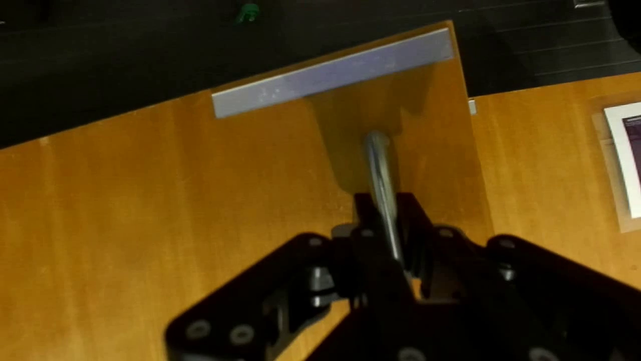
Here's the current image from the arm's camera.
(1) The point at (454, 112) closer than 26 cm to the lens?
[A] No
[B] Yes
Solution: B
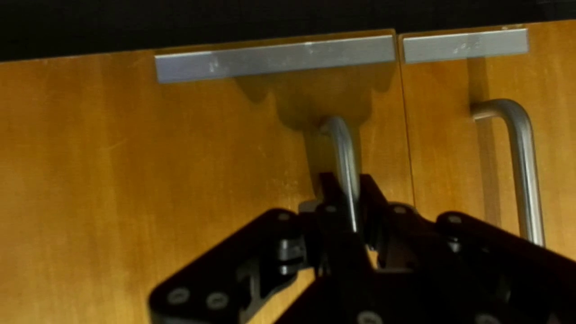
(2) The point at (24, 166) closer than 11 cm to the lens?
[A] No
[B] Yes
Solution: A
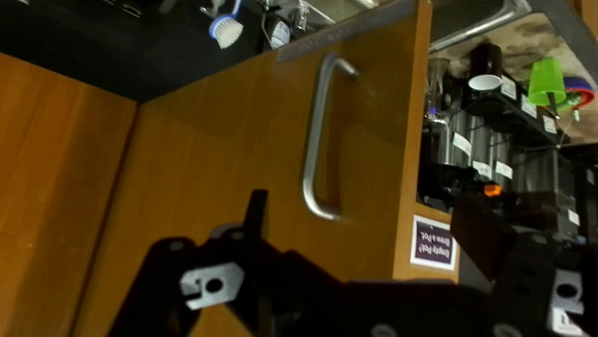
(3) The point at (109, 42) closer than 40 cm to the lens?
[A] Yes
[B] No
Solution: B
